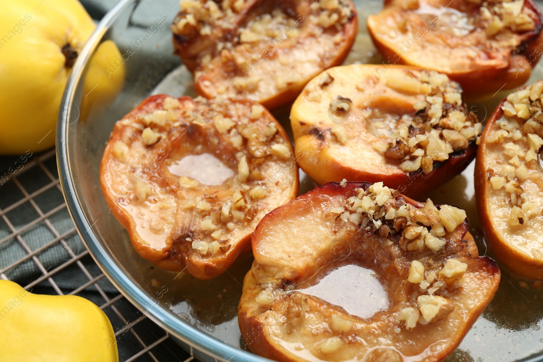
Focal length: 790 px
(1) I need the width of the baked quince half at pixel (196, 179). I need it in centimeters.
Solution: Maybe 7.5cm.
